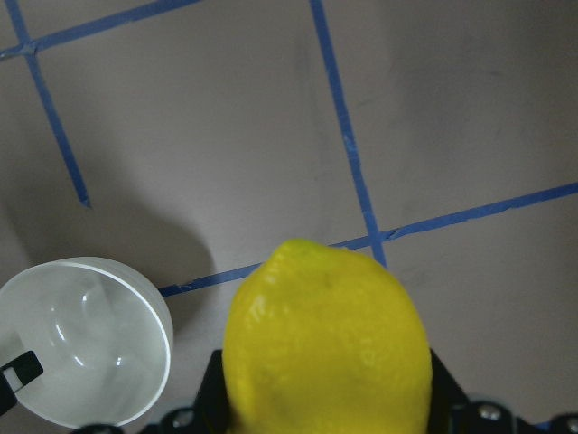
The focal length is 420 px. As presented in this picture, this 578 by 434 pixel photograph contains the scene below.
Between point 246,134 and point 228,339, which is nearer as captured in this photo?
point 228,339

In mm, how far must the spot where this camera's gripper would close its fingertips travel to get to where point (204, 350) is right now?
284

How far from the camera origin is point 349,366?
121mm

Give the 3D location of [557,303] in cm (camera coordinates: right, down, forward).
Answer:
(25.2, 8.2, 39.6)

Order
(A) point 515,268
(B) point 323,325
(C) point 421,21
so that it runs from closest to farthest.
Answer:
(B) point 323,325
(C) point 421,21
(A) point 515,268

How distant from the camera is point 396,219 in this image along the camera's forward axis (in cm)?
37.9

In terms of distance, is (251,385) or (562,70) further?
(562,70)

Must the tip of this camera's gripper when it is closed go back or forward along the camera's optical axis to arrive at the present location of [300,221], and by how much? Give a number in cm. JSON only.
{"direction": "forward", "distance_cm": 22.1}

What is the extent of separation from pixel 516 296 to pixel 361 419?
335mm

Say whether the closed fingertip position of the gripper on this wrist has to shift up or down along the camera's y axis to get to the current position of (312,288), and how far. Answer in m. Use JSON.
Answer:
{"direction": "up", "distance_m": 0.036}

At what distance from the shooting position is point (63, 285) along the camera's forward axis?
0.389 metres

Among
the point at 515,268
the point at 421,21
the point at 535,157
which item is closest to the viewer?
the point at 421,21

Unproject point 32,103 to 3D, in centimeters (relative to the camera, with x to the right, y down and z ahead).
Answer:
(-22.2, -9.8, 36.0)

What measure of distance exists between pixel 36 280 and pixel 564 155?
0.463 metres

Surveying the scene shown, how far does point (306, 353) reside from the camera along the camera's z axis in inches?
4.79

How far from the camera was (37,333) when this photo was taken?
38.0 centimetres

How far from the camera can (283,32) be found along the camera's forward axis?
0.343 metres

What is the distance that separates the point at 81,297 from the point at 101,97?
18.9cm

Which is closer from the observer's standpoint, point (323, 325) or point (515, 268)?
point (323, 325)

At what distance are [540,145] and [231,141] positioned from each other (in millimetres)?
266

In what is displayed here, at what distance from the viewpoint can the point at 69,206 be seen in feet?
1.255

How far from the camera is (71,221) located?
1.267 feet

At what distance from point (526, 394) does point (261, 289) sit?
412 mm

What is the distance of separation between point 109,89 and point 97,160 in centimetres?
6.3

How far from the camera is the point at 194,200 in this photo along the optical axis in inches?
14.90

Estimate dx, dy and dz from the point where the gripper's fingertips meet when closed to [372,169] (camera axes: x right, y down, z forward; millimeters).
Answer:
(60, -99, 208)

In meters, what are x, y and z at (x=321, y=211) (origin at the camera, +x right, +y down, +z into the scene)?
(0.027, -0.005, 0.378)
